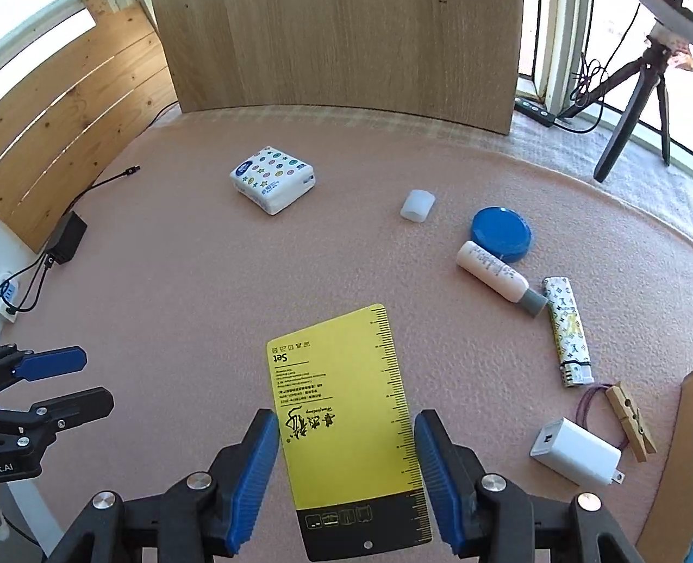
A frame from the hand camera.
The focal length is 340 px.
**The white charger located at <575, 457>: more than 24 cm from the lens or not?**
No

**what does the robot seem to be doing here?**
probably picking up or placing an item

**Distance, the yellow card located at <344, 427> to the white cap located at <418, 205>? Round it.**
About 20 cm

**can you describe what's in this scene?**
a robot gripper with blue-padded fingers is over a pinkish surface with small everyday items scattered on it, including a tissue pack, a round blue object, a small tube, a white charger and a wooden clothespin. a yellow and black card with ruler markings sits between the fingers. there are wooden panels at the back and left, and a black tripod by the window.

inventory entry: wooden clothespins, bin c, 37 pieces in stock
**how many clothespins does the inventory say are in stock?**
37 pieces

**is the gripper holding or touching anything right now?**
there's a yellow and black card between its fingers, though it's hard to tell if they're actually gripping it.

